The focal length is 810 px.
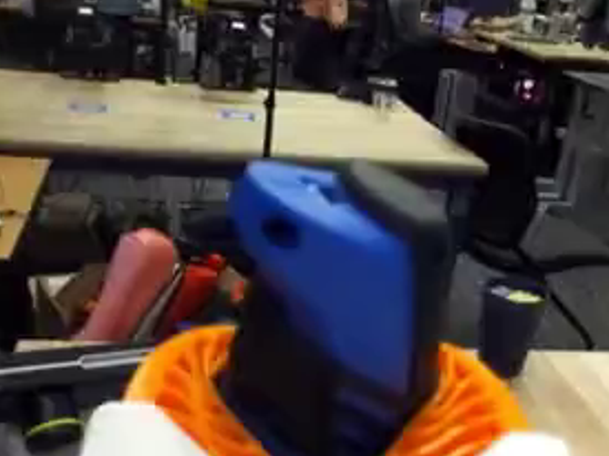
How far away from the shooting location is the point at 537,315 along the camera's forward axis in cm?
96.5

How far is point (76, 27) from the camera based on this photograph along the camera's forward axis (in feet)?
11.472

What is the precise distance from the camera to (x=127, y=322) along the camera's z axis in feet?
3.907

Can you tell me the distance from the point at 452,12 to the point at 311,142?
15.803 feet

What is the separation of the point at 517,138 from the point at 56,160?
151.6cm

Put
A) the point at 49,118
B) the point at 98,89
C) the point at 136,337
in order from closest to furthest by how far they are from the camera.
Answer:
1. the point at 136,337
2. the point at 49,118
3. the point at 98,89

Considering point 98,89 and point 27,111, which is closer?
point 27,111

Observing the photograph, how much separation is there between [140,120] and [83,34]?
85.9 centimetres

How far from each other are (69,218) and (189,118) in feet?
3.133

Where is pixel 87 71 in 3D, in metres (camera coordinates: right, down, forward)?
(-0.922, -0.661, 3.495)

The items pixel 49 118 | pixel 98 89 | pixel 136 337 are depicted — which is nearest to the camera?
pixel 136 337

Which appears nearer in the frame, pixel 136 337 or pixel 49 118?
pixel 136 337

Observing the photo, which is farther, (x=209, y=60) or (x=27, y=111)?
(x=209, y=60)

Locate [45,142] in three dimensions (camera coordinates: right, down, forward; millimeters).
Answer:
(-791, -259, 2496)

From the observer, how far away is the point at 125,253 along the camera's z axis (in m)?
1.210

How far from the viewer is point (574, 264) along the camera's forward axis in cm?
316.1

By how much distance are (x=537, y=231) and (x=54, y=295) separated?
254.0 centimetres

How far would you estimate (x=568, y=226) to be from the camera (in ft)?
11.461

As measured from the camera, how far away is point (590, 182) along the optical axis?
507.4 cm

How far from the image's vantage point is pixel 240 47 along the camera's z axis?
3440 mm

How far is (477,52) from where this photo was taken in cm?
661.0

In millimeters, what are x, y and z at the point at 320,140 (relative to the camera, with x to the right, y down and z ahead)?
(53, -299, 2810)

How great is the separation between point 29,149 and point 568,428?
2018 millimetres
